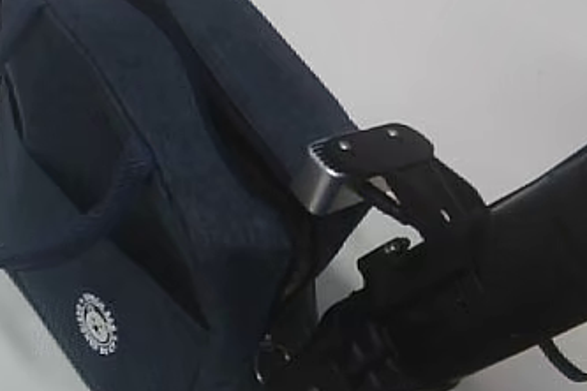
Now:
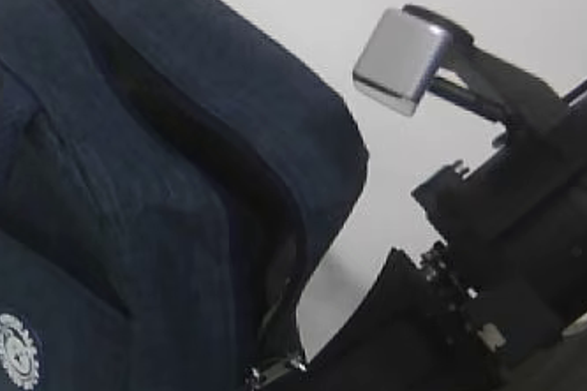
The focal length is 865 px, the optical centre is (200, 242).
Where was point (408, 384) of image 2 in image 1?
moved
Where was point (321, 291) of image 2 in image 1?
hidden
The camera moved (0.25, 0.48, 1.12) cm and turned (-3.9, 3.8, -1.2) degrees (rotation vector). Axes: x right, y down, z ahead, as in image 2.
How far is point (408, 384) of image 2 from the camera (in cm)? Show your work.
Match in image 1: it moved, so can't triangulate
Depth by eye ≈ 31.5 cm
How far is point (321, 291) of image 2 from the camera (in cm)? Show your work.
Match in image 1: hidden, so can't triangulate
Depth by eye ≈ 52.3 cm
